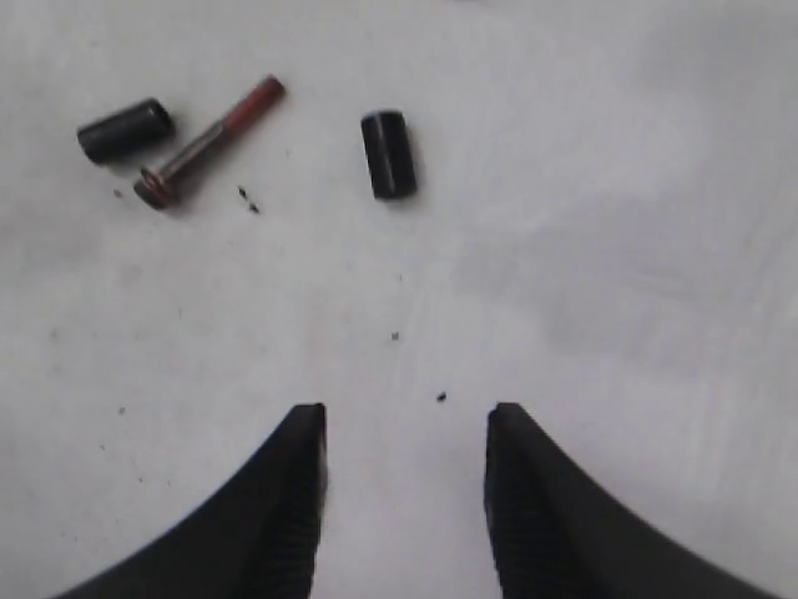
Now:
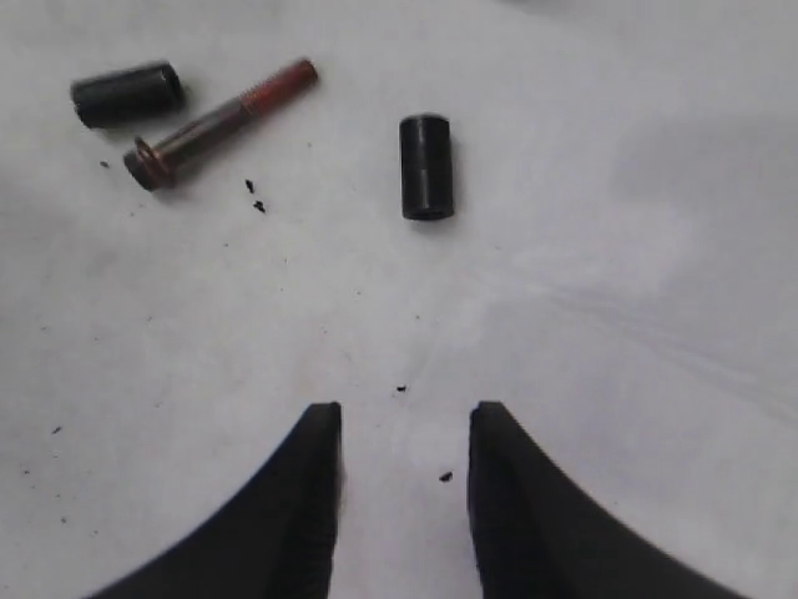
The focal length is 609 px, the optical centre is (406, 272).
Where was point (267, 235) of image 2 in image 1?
[264, 232]
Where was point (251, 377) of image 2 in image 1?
[270, 351]
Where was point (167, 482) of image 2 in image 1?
[217, 445]
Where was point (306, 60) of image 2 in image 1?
[272, 78]
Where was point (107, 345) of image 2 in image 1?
[147, 343]
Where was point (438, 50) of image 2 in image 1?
[384, 51]
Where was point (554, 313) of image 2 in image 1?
[512, 261]
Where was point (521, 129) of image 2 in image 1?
[464, 109]
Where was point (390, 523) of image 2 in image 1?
[403, 450]
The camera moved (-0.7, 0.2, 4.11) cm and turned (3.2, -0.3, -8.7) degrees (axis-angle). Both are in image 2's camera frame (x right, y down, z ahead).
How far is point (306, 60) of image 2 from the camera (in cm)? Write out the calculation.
Same point in image 1: (272, 78)
Lens distortion: small
Corrected for the turn = (272, 78) rotated by (-3.2, 0.3, 8.7) degrees = (305, 98)
Parallax in y = 98 - 60 = 38 px
Pixels from centre = 98 - 272 = -174 px
Depth = (focal length · move down - pixels from centre · move ahead) / parallax = (609 · 0.2 - (-174) · 4.11) / 38 = (121.8 - (-715.14)) / 38 = 836.94 / 38 = 22.0 cm
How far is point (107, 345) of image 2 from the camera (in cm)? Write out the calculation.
Same point in image 1: (147, 343)
Lens distortion: small
Corrected for the turn = (147, 343) rotated by (-3.2, 0.3, 8.7) degrees = (139, 337)
Parallax in x = 139 - 107 = 32 px
Pixels from centre = 139 - 406 = -267 px
Depth = (focal length · move right - pixels from centre · move ahead) / parallax = (609 · (-0.7) - (-267) · 4.11) / 32 = (-426.3 - (-1097.37)) / 32 = 671.07 / 32 = 21.0 cm
